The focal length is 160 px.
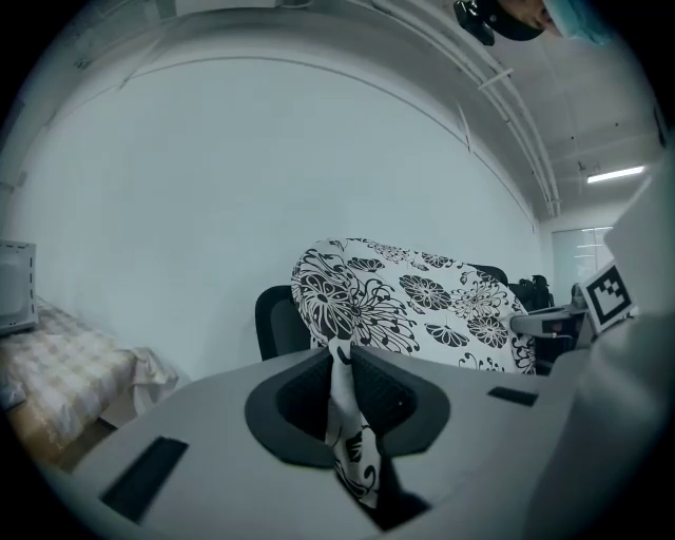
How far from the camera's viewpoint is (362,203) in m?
0.237

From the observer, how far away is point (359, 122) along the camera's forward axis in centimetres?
27.2
